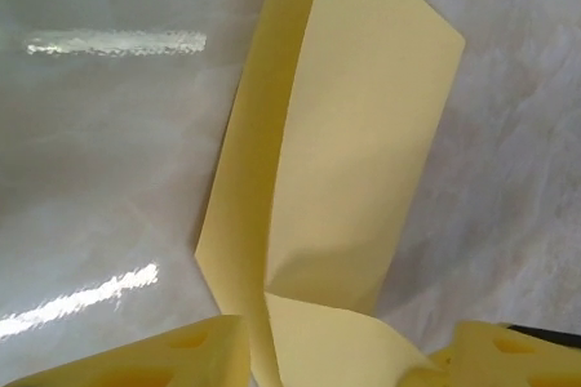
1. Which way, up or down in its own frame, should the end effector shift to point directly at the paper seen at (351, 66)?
up
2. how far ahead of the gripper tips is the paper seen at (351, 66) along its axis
9.2 centimetres
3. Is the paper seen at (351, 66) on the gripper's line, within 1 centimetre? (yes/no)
no
